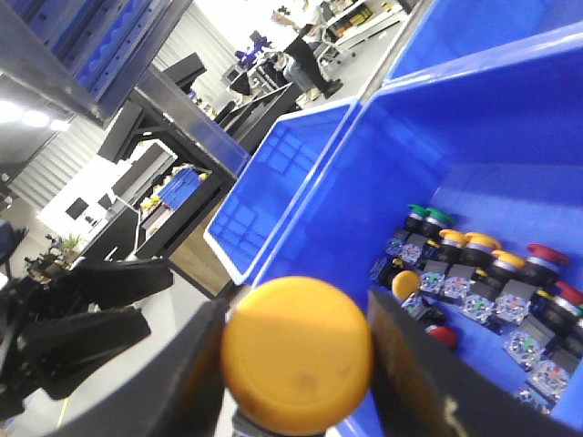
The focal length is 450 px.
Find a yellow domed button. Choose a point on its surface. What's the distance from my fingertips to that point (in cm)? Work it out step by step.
Where the fingertips would meet: pixel (300, 331), depth: about 11.7 cm
Yellow domed button: pixel (296, 359), depth: about 10.3 cm
Forward = object depth - fingertip depth = 10.3 - 11.7 = -1.4 cm
Right of the fingertips: about -0.1 cm
Down from the fingertips: about 0.3 cm
Total distance = sqrt(forward^2 + right^2 + down^2) = sqrt((-1.4)^2 + (-0.1)^2 + 0.3^2) = 1.4 cm
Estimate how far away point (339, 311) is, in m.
0.111
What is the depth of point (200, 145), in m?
1.014
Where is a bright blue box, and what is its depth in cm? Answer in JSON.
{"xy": [456, 29], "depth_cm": 61.8}
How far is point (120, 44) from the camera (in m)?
0.799
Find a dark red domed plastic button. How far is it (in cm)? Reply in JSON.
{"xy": [539, 250], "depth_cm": 41.3}
